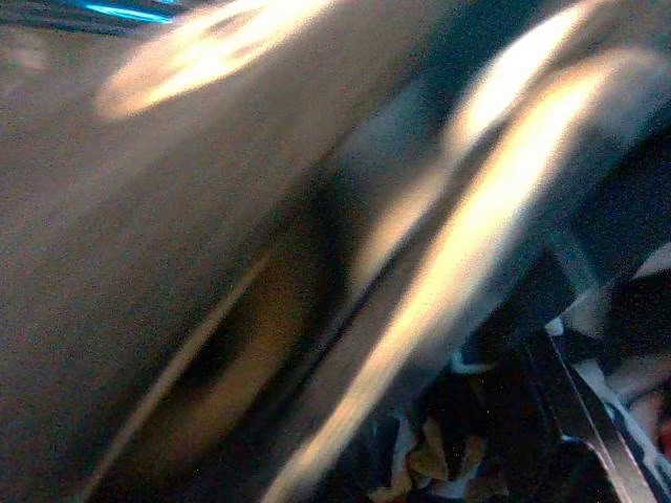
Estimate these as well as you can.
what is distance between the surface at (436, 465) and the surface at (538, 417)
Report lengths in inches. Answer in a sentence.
The distance from the surface at (436, 465) to the surface at (538, 417) is 1.2 inches.
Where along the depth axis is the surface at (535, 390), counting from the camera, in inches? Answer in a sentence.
Along the camera's viewing axis, the surface at (535, 390) is 2.8 inches out.
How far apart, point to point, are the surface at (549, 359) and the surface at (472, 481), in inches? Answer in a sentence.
The actual distance between the surface at (549, 359) and the surface at (472, 481) is close to 1.3 inches.
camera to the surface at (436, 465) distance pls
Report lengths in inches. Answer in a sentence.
The scene depth at the surface at (436, 465) is 3.5 inches.
